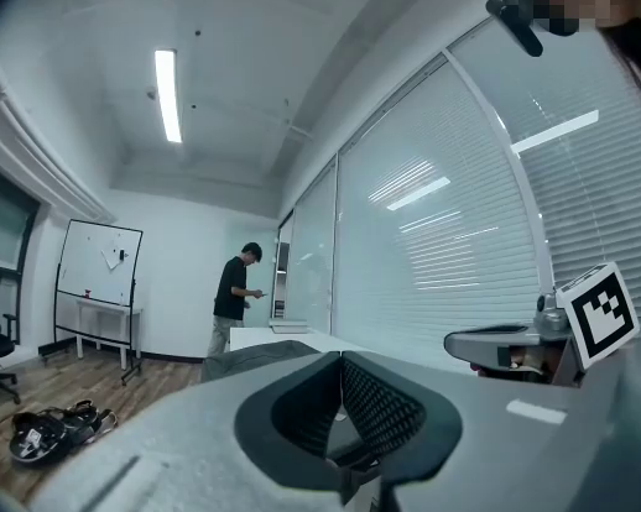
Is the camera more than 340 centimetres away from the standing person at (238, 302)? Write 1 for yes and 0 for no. 0
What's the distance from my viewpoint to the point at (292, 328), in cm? The depth is 122.2 centimetres.
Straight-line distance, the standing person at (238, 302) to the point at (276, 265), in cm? About 135.1 centimetres.
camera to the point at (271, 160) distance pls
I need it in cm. 316.1 centimetres.
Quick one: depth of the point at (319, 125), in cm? It's roughly 226.3 centimetres from the lens.
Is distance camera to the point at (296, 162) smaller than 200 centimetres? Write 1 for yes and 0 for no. 0
